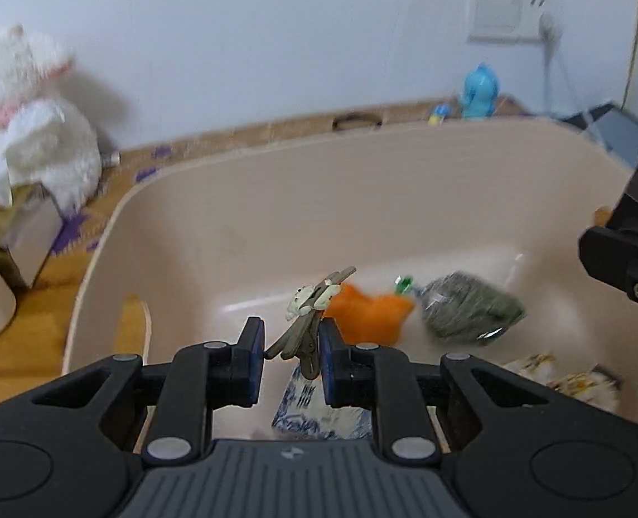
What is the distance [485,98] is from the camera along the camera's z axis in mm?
467

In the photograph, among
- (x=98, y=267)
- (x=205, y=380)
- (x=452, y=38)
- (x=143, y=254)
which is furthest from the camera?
(x=452, y=38)

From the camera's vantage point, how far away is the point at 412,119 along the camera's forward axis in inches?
19.78

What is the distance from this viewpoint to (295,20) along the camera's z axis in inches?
17.19

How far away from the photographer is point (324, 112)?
532 mm

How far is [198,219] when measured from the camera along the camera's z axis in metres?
0.234

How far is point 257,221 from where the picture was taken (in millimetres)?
247

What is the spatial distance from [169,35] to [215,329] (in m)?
0.354

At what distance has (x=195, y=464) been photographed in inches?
2.26

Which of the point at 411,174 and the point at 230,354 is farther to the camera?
the point at 411,174

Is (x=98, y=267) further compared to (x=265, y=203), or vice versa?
(x=265, y=203)

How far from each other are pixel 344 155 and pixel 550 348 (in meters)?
0.190

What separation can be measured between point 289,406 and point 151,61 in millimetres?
424

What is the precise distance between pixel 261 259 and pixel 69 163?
28.6cm

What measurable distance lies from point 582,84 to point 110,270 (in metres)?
0.752

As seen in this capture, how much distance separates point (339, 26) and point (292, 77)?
0.294 feet

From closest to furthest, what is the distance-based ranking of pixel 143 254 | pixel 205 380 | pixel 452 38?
pixel 205 380, pixel 143 254, pixel 452 38

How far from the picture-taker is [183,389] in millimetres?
80

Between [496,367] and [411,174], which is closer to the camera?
[496,367]

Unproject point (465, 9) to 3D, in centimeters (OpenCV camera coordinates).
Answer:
(20.3, -32.9, 46.0)

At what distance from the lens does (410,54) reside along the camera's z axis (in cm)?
49.5

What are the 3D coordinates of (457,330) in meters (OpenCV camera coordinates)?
(0.089, 0.047, 0.255)

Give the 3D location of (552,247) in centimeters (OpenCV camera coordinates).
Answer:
(17.6, -0.5, 27.8)
